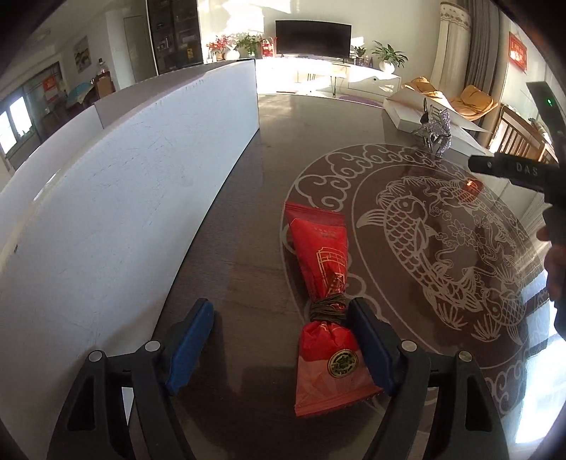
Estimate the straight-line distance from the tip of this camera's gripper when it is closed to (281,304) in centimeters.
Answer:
0.6

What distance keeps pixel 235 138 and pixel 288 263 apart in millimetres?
139

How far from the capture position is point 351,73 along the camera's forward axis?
1.790m

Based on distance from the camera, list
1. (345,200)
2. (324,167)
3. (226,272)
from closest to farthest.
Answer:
(226,272) → (345,200) → (324,167)

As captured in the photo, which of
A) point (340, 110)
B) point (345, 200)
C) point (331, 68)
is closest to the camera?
point (345, 200)

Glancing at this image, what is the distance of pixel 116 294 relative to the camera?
0.260 ft

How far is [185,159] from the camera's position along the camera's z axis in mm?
123

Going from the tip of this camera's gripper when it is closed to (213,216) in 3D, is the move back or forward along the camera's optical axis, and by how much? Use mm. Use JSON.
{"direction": "forward", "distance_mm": 39}

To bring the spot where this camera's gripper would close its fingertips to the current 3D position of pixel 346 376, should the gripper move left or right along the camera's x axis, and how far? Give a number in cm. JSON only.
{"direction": "right", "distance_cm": 3.1}

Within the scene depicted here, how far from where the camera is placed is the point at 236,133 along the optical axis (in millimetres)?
196

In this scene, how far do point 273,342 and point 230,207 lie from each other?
111 millimetres

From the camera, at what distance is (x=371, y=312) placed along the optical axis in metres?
0.095

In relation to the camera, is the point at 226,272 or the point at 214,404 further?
the point at 226,272

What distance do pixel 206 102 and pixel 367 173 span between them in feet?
0.542

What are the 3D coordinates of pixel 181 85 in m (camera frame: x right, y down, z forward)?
(-0.059, -0.098, 0.097)

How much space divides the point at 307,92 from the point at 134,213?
2.641m

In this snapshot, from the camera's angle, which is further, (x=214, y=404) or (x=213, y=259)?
(x=213, y=259)

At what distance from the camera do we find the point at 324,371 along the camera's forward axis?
84mm

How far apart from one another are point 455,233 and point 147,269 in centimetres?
24.6

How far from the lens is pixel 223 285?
133mm

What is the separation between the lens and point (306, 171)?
20.2 cm

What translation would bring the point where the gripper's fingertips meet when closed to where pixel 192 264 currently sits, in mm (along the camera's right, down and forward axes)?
(-58, -21, 12)

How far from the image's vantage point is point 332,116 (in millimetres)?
301

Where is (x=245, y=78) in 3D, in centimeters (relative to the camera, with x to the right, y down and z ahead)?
(-3.3, -17.7, 17.8)

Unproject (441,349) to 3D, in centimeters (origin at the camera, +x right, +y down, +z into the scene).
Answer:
(10.6, 6.7, 9.9)

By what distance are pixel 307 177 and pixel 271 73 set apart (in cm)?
259.9
